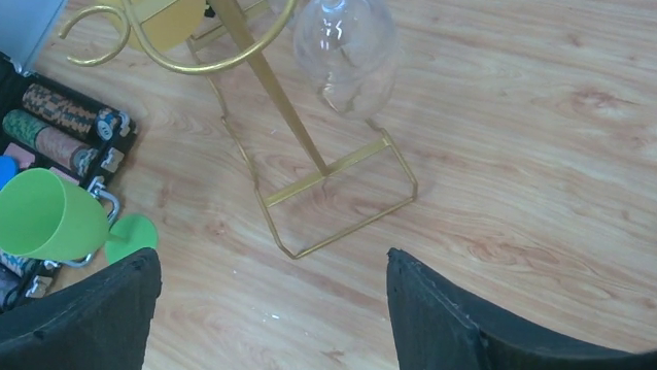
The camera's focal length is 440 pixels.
Input: If the image were mirrored left to right before planning, on which side, left or right, would the green cup appear?
A) right
B) left
Output: A) right
Input: If the green cup were moved to the opposite side of the gripper, would it then be to the left of the gripper from the camera's view?
A) no
B) yes
Output: A) no
